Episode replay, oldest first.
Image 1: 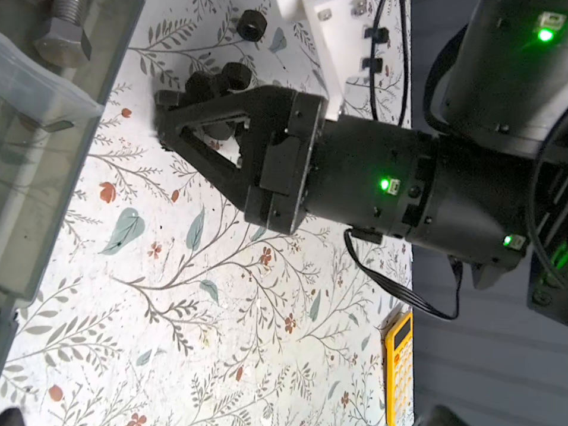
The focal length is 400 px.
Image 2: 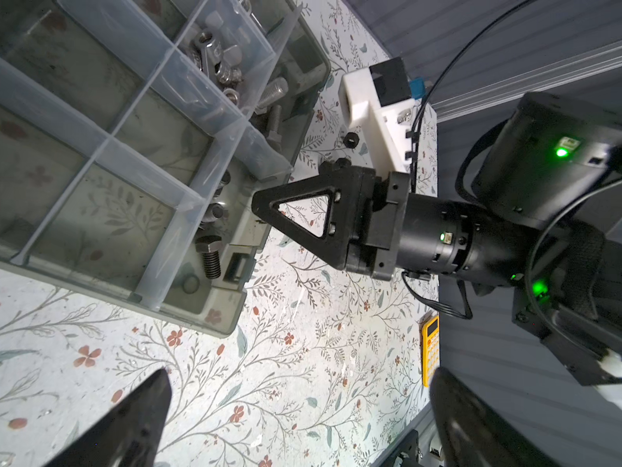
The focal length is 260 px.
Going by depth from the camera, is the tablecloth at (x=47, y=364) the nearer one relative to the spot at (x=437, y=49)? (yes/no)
yes

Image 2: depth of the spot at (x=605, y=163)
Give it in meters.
The camera is 0.142 metres from the spot at (x=605, y=163).

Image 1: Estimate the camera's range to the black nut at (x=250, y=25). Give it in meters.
Its depth is about 0.310 metres.

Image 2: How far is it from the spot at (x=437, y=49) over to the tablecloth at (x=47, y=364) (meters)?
Roughly 0.749 metres.

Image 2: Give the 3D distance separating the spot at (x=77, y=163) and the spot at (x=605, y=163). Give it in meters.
They're about 0.312 metres apart.

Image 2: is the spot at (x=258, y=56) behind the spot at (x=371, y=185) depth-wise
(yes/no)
yes

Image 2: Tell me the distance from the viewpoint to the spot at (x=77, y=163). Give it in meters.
Depth: 0.170 metres.

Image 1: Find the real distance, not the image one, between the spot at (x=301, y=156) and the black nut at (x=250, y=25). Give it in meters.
0.166 metres or so.

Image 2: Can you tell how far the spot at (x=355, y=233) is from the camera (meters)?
0.179 metres or so.

